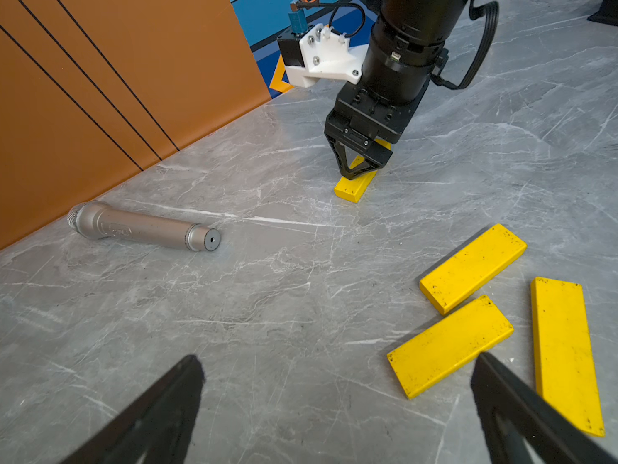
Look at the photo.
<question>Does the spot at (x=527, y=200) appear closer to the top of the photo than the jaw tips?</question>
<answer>yes</answer>
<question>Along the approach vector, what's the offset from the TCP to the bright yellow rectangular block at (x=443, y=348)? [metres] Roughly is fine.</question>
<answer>0.08</answer>
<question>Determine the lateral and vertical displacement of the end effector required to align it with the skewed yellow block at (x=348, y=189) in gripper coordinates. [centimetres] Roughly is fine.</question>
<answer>right: 1 / down: 4</answer>
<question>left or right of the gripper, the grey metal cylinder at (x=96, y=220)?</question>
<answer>left</answer>
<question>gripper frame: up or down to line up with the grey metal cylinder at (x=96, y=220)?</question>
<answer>down</answer>
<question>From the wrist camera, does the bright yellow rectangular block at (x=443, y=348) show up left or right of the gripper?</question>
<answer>right</answer>
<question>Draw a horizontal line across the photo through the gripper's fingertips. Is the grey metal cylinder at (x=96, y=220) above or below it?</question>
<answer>above</answer>
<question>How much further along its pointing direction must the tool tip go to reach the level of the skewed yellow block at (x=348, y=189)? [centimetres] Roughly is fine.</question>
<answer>24</answer>
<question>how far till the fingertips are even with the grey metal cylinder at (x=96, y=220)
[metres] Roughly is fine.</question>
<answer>0.26</answer>
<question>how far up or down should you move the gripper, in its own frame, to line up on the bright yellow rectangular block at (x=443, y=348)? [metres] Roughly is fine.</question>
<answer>down: 0.09</answer>
